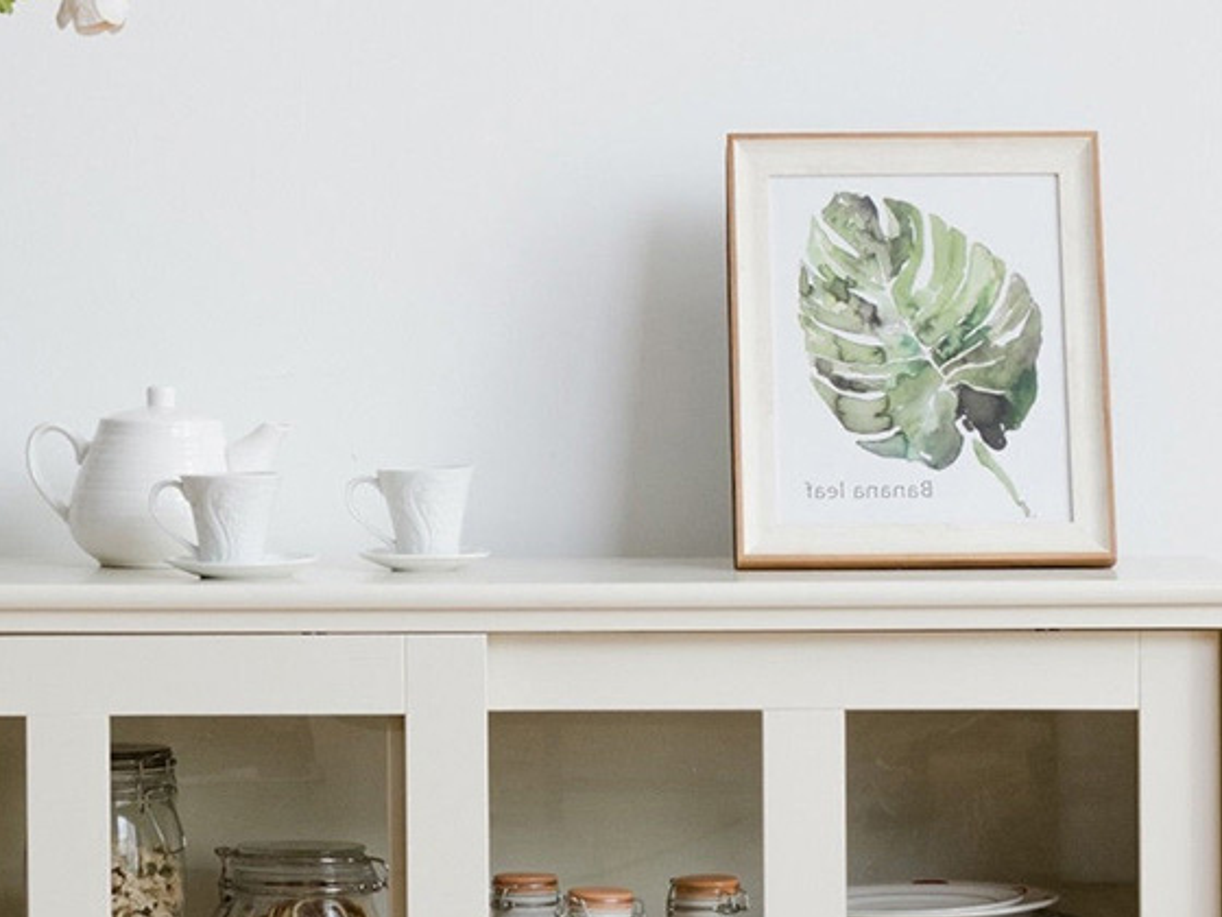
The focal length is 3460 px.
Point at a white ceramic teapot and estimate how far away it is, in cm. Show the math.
Pixel: (138, 470)
Endpoints: (55, 511), (280, 424)
Span in the image = sqrt((280 - 55)^2 + (511 - 424)^2) = 241 px
Physical span ≈ 19.3 cm
Distance from the camera = focal length * physical span / span in the image = 3460 * 19.3 / 241 = 277.1 cm
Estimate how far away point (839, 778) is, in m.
2.615
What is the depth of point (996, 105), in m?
2.944
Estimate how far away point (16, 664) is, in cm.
258.8
